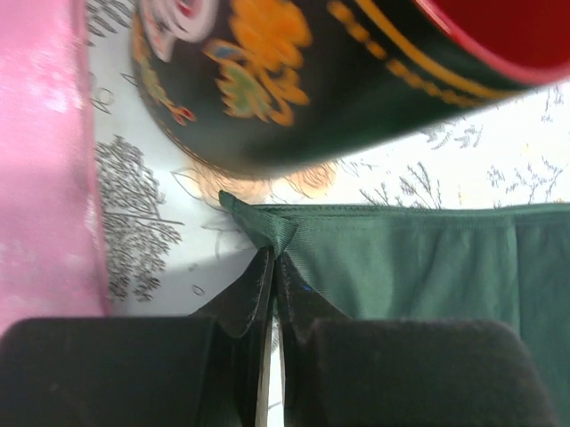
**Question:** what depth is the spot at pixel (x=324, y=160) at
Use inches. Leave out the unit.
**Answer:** 4.6

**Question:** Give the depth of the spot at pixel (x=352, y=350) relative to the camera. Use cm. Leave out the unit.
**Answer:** 3.2

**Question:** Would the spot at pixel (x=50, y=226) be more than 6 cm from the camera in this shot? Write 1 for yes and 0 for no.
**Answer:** 1

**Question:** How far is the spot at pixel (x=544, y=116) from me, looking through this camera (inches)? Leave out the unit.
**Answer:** 11.3

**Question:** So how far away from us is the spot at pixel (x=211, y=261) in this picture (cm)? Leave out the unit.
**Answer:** 14.7

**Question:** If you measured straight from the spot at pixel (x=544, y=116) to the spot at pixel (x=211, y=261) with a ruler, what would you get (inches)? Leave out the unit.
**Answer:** 12.0

